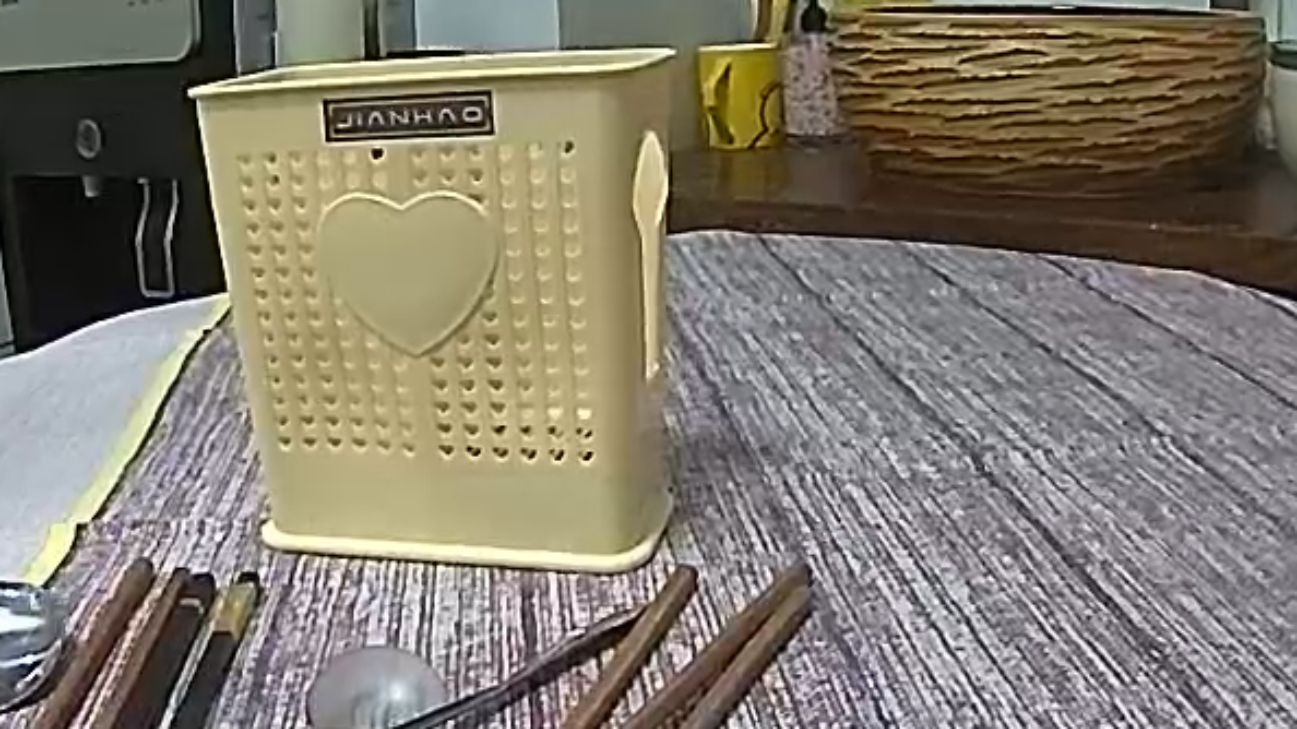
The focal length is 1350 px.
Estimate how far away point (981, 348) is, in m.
0.613
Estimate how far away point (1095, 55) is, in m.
0.910
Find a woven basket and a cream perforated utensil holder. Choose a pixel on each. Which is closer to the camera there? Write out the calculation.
Woven basket: pixel (1014, 97), depth ~ 94.1 cm
Cream perforated utensil holder: pixel (442, 245), depth ~ 38.4 cm
Compare the depths: 38.4 < 94.1
Closer to the camera: cream perforated utensil holder
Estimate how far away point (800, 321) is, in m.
0.674
